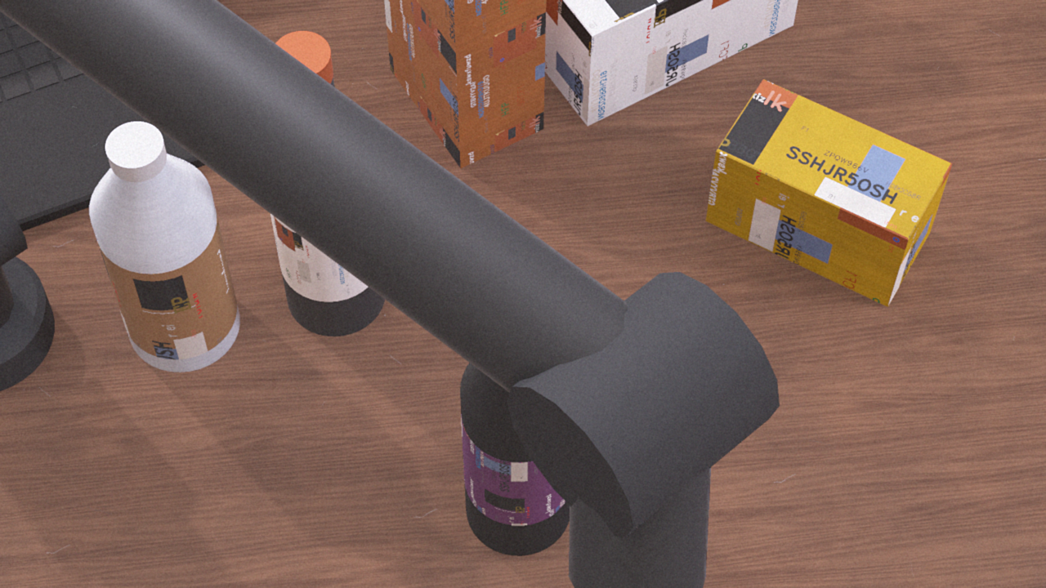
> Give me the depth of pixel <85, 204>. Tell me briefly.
122.0 centimetres or so.
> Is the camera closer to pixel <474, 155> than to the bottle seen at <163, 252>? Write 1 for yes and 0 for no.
0
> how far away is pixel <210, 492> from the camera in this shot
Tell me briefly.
About 112.2 centimetres from the camera.
